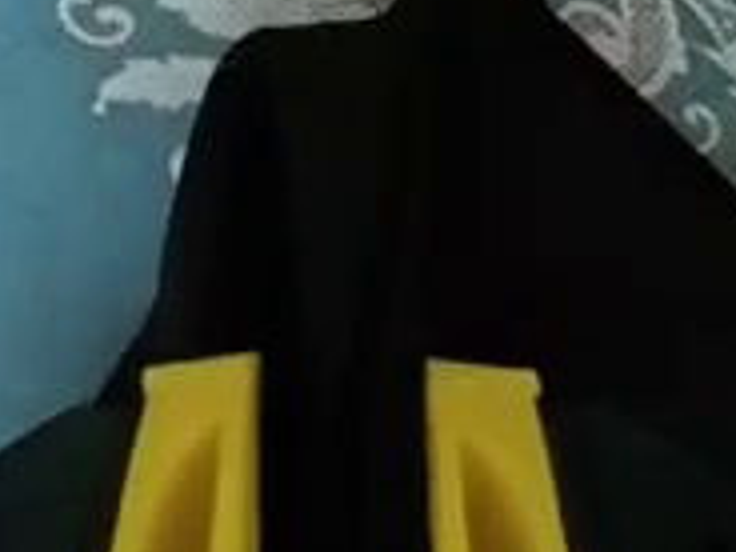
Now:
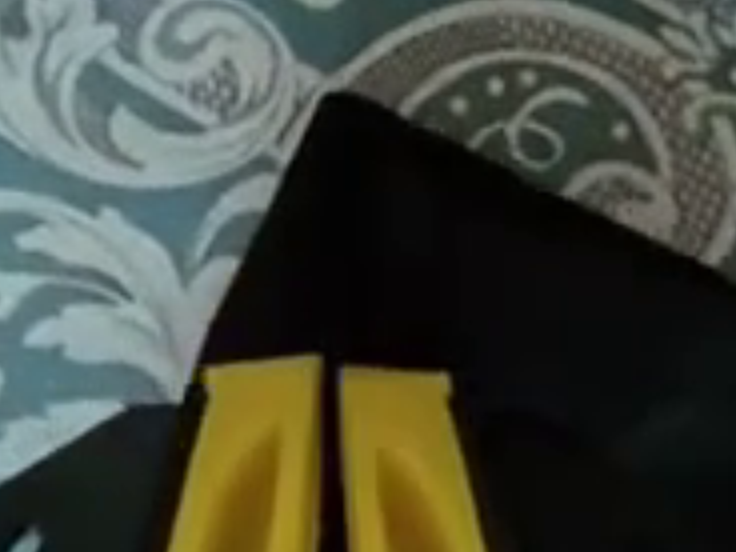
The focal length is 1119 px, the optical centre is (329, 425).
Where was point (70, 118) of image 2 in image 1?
out of view
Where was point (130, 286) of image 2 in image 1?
out of view
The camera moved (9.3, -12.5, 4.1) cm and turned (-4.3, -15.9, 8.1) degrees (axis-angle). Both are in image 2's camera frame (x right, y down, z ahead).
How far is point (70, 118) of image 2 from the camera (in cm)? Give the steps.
Same point in image 1: out of view, so can't triangulate
Depth ≈ 27.2 cm
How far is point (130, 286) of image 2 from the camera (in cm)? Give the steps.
Same point in image 1: out of view, so can't triangulate
Depth ≈ 27.1 cm
